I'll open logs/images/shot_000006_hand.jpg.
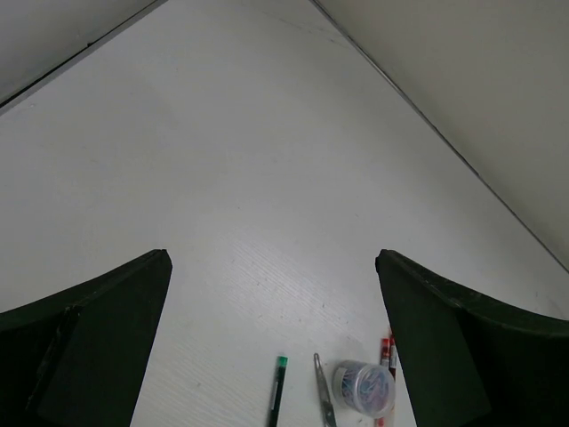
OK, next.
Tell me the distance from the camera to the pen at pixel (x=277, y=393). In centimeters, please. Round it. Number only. 40
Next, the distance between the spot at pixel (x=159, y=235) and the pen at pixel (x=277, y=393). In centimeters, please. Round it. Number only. 23
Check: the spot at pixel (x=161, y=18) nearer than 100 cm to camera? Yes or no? Yes
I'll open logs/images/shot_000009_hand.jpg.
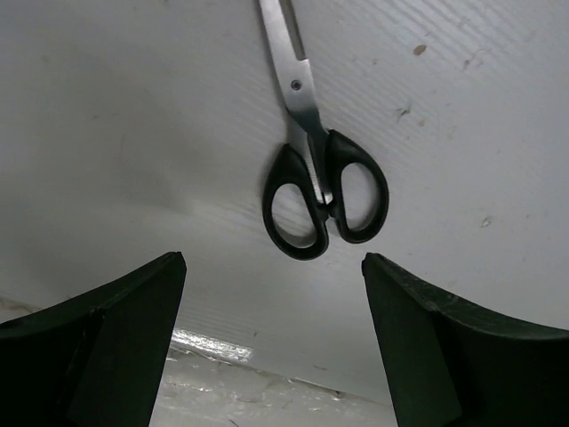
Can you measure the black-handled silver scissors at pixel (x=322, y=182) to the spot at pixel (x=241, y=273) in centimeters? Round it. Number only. 7
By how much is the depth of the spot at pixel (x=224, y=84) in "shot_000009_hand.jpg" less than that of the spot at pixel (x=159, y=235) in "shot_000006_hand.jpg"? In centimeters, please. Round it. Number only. 24
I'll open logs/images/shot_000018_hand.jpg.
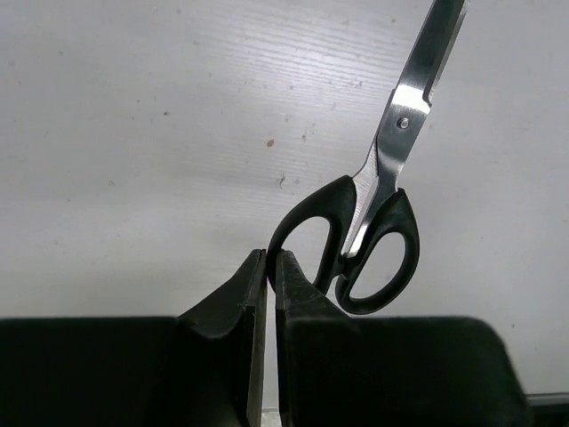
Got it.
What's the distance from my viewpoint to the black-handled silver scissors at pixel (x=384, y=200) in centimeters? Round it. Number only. 13
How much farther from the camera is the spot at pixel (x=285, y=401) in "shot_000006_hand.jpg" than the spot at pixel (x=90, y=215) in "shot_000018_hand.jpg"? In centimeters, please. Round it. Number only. 19
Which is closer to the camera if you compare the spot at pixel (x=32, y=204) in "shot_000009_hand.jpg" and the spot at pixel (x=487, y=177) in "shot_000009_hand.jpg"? spot at pixel (x=32, y=204) in "shot_000009_hand.jpg"
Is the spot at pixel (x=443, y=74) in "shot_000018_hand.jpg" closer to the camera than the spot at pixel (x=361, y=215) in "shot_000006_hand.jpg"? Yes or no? Yes
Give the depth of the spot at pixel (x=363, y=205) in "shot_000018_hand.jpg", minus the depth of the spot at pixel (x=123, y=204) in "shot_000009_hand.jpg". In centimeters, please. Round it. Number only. -3
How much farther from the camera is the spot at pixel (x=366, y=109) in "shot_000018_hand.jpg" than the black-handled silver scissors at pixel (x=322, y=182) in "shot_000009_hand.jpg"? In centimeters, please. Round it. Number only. 8
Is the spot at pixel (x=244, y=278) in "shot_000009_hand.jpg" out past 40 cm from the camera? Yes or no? No
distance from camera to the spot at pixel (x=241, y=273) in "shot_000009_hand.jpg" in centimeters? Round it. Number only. 19
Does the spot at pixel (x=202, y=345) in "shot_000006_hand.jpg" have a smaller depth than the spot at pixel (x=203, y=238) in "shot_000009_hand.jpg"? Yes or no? No
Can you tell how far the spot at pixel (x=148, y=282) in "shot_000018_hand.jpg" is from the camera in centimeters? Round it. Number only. 23
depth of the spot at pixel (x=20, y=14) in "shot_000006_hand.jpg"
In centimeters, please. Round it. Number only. 34
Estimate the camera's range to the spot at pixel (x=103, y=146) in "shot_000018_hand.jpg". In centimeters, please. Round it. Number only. 21
